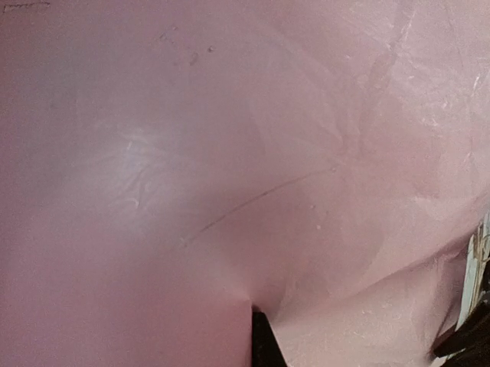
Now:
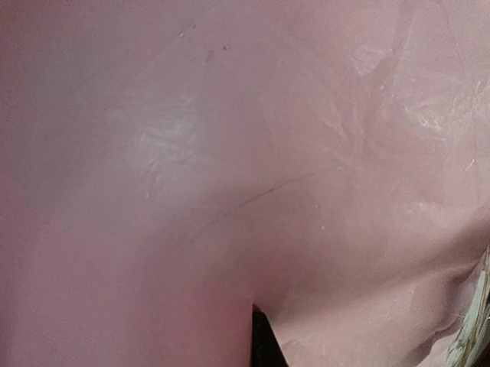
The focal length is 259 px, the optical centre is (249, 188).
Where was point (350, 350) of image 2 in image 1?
[323, 352]
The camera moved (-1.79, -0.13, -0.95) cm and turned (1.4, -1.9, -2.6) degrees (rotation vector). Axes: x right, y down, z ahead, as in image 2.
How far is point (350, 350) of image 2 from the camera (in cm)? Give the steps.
Same point in image 1: (323, 352)
Lens distortion: too large to triangulate
Depth by eye ≈ 11.6 cm
